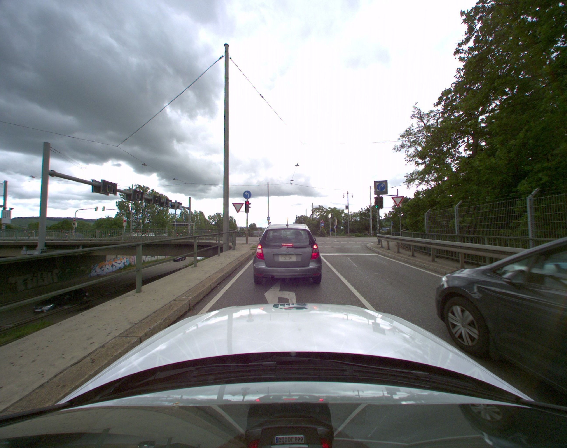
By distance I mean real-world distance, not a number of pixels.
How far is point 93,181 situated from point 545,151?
106 feet

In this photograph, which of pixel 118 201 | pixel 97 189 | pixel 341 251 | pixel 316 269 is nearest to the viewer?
pixel 316 269

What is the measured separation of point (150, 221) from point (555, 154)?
290 feet

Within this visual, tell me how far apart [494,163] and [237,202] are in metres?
13.7

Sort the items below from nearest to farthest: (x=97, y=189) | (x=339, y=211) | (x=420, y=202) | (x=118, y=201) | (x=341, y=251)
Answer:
(x=341, y=251) < (x=420, y=202) < (x=97, y=189) < (x=339, y=211) < (x=118, y=201)

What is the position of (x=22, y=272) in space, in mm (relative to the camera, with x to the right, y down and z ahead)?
(-33664, 6288, 26967)

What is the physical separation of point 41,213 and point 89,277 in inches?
1042

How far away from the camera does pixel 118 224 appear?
6016 cm

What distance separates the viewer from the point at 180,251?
18321 mm

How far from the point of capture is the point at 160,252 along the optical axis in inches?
720

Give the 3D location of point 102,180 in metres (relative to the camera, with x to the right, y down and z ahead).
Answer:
(-18.81, -4.22, 21.51)

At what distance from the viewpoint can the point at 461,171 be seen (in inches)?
398

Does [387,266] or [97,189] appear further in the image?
[97,189]

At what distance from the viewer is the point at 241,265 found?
789 cm

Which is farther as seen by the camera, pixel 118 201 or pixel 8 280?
pixel 118 201

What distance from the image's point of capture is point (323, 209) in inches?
2913

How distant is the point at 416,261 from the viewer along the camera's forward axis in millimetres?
7937

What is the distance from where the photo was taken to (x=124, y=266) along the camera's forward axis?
44.9 metres

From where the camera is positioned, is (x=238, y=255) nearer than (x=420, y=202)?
Yes

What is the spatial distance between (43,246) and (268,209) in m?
33.9

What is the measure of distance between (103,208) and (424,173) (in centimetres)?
5742

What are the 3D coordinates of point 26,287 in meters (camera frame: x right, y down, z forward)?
(-33.62, 8.21, 27.31)

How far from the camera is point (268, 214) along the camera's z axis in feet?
153
